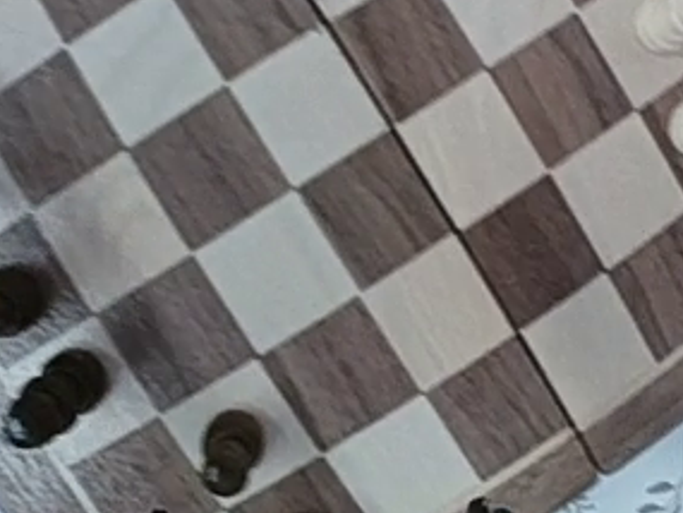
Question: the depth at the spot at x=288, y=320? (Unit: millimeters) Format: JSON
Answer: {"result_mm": 202}

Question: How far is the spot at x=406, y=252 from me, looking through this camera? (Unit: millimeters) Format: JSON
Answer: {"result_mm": 202}

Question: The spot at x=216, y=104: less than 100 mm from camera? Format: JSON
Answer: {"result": false}

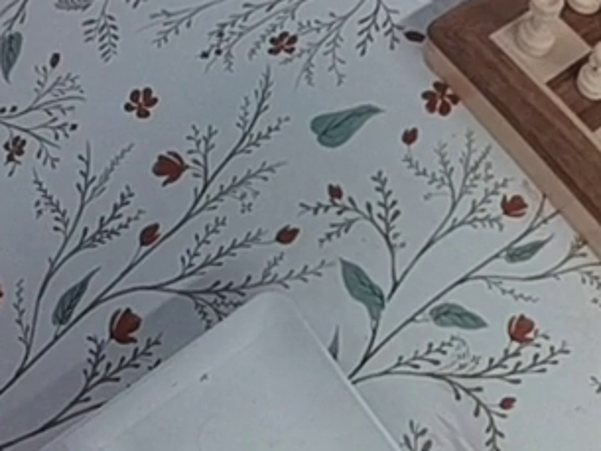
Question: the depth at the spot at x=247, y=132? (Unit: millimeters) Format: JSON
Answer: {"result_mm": 303}

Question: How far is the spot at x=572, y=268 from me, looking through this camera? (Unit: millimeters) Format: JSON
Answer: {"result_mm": 262}

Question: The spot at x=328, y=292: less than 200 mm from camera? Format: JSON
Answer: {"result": false}

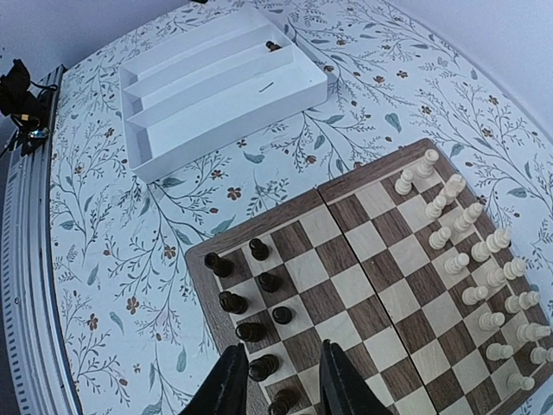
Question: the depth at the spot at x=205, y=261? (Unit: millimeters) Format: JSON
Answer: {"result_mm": 233}

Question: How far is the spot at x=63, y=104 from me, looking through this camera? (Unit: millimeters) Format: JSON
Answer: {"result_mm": 480}

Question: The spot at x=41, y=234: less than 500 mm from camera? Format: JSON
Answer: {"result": true}

